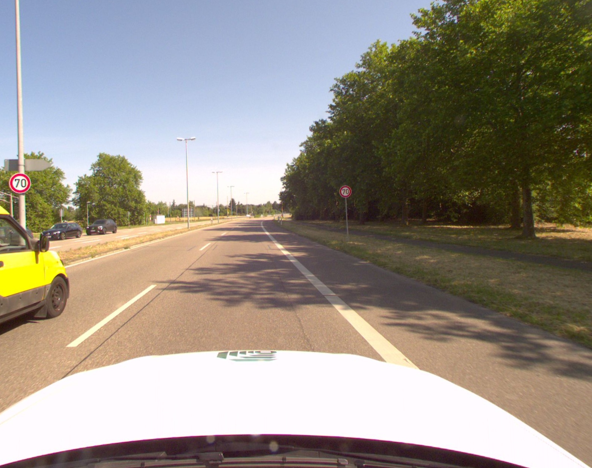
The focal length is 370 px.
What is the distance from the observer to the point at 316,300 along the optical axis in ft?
22.0

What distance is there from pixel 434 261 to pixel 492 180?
10707mm

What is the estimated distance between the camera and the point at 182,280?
8670 millimetres

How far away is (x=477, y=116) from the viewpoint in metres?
20.0

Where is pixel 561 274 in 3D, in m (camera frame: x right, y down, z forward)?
(5.86, 0.85, 9.37)

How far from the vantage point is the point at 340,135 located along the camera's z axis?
32708mm

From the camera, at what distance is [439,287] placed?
8.09m

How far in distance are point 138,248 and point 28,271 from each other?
510 inches

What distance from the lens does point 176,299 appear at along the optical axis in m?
6.77

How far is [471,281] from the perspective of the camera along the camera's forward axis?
8.22 meters

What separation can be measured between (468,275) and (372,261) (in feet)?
10.7

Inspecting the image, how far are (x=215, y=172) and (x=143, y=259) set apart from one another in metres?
60.8

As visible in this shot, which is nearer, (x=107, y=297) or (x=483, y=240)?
(x=107, y=297)

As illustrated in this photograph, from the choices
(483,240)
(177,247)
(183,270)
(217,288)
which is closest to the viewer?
(217,288)

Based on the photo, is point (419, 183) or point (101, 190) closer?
point (419, 183)

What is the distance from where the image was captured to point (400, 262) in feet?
37.6

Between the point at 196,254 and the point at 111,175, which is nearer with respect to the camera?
the point at 196,254

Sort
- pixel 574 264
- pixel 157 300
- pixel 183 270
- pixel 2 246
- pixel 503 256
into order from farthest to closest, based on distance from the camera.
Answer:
pixel 503 256 → pixel 574 264 → pixel 183 270 → pixel 157 300 → pixel 2 246

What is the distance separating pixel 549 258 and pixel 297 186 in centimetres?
5204

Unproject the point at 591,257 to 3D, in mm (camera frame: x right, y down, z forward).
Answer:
(8875, 641, 12836)

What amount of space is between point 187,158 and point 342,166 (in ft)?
59.9

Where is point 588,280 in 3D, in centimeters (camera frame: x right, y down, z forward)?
(582, 90, 853)

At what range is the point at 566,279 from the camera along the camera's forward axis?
28.6 feet
